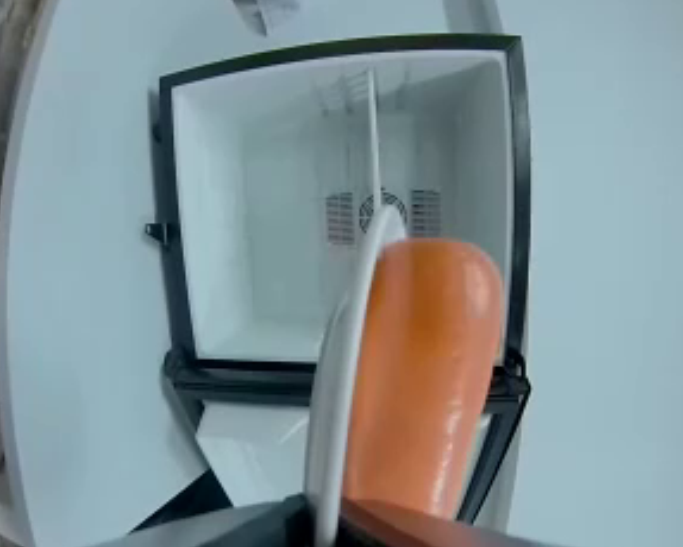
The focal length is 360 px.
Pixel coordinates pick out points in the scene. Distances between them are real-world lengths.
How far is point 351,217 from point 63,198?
43.7 cm

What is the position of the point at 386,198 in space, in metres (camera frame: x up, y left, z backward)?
(0.128, -0.077, -0.609)

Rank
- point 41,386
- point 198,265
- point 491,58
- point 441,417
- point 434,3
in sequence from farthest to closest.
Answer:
point 434,3
point 198,265
point 491,58
point 41,386
point 441,417

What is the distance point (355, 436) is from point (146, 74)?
1.742ft

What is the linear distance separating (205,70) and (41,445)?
0.47 meters

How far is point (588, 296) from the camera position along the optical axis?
0.86m

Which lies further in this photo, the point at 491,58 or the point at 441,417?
the point at 491,58

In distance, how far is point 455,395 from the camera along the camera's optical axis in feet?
0.36

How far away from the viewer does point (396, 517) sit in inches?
3.40

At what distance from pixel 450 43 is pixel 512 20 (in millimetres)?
1077

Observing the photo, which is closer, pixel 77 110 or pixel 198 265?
pixel 77 110

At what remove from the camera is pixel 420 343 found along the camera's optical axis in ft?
0.36

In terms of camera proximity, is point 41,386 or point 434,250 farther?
point 41,386

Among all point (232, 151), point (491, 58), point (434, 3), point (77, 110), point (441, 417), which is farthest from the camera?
point (434, 3)

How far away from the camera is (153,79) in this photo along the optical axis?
0.44m

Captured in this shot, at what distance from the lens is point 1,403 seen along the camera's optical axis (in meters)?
0.23

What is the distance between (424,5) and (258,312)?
132.8cm

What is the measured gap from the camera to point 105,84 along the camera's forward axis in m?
0.35

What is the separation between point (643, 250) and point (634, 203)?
5.35 inches

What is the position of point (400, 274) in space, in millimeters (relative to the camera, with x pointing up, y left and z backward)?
(0, -19, -115)

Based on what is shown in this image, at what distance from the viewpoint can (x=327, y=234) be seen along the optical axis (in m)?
0.63

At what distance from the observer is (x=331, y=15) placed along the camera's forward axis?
49.78 inches

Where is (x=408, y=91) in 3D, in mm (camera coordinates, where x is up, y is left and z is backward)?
(259, -96, -490)
